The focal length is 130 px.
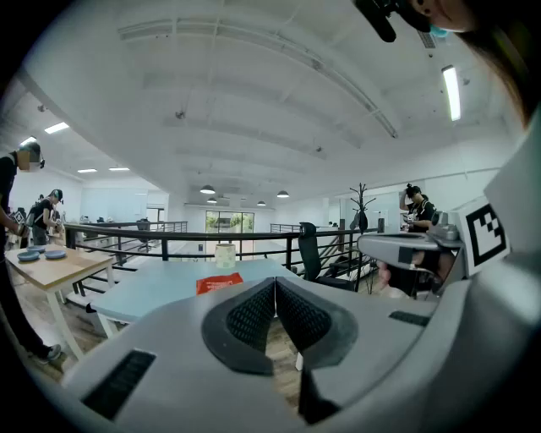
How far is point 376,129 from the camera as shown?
8.110 ft

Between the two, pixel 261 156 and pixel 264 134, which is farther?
pixel 261 156

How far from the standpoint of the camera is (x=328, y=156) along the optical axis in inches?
174.43

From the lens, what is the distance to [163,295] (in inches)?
18.33

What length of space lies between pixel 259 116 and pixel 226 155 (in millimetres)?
2094

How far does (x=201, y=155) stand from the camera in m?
4.042

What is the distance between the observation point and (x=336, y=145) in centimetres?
371.2

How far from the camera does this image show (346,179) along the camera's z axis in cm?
430.1

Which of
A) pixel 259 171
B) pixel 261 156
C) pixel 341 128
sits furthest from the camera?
pixel 259 171

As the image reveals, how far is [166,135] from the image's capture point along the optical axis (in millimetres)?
2812

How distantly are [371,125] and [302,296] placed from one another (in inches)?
165.53

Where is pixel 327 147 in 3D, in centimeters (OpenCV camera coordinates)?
(194.7, -226.4, 387.3)

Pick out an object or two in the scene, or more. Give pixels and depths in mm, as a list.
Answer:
- bag (218, 283): 666 mm

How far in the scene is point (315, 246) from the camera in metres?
1.413

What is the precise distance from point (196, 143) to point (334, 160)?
16.538 ft

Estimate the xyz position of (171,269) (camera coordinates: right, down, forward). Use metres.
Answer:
(-0.773, 0.436, 0.793)

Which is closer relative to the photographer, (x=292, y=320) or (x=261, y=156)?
(x=292, y=320)

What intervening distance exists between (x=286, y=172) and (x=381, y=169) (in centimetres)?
380.9
